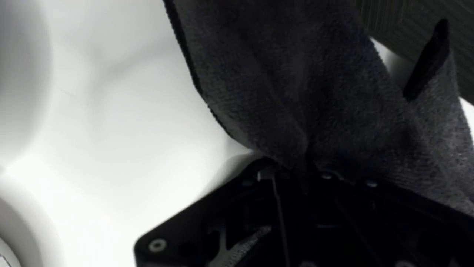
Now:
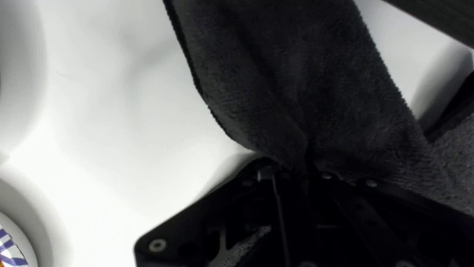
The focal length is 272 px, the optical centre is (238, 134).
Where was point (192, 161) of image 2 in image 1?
[197, 190]
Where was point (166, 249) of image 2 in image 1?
on the gripper
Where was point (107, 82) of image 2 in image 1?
[116, 105]
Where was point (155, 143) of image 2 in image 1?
[161, 170]
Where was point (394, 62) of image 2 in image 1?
hidden
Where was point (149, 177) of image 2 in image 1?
[151, 203]
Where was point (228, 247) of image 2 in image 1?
on the gripper
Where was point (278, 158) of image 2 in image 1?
on the gripper
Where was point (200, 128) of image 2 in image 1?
[209, 158]
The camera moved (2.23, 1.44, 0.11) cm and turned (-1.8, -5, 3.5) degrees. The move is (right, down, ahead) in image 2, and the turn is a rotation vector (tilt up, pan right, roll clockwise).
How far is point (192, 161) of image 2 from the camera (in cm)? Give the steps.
Same point in image 1: (197, 190)
Lens distortion: small
Corrected for the turn = (197, 190) rotated by (1.8, 5, -3.5) degrees = (224, 182)
Disparity in x = 224 - 192 = 32 px
Pixels from centre = 224 - 238 = -14 px
Depth = (focal length × move right - pixels from centre × move ahead) / disparity = (272 × 2.23 - (-14) × 0.11) / 32 = (606.56 - (-1.54)) / 32 = 608.1 / 32 = 19.0 cm
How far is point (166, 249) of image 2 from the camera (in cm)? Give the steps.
Same point in image 1: it moves with the camera, so can't triangulate
Estimated depth ≈ 8.3 cm
